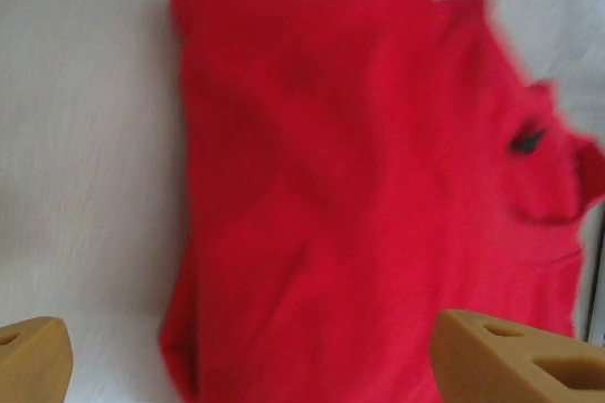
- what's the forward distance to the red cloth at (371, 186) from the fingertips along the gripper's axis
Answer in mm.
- It's 41 millimeters.
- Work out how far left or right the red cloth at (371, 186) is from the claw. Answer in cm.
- My estimate is 3.6 centimeters right.
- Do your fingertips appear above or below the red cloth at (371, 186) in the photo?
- The fingertips appear below the red cloth at (371, 186) in the photo.
